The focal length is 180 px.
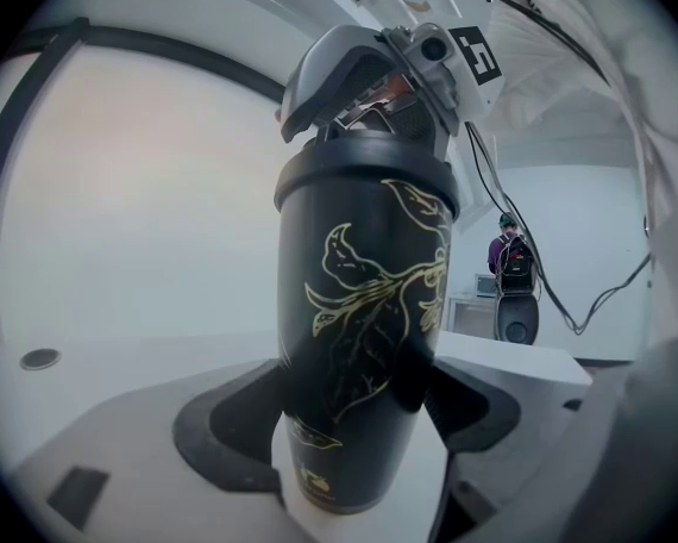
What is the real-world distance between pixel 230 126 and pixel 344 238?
91.2 centimetres

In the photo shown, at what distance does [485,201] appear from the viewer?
1.893 meters

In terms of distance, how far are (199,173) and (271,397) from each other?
0.790 metres

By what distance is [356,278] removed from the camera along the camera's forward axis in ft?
0.241

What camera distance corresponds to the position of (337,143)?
0.072 m

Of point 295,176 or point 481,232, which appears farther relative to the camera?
point 481,232

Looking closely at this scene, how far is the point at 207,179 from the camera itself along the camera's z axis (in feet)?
1.826

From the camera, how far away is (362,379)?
74 mm

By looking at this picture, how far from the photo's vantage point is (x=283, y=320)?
92mm

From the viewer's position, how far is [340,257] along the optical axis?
74 mm

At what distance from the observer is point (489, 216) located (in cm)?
190.5

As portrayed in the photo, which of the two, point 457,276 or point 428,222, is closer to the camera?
point 428,222

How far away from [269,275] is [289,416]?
2.341ft

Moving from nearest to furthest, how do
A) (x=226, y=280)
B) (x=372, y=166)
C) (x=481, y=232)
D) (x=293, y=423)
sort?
1. (x=372, y=166)
2. (x=293, y=423)
3. (x=226, y=280)
4. (x=481, y=232)

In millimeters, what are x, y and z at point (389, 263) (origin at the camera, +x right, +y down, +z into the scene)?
(21, -3, 73)

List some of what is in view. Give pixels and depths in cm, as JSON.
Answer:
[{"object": "travel cup", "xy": [361, 320], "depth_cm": 7.4}]

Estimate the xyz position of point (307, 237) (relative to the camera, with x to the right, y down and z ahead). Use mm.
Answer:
(-14, -15, 80)

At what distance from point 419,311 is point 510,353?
0.461 m
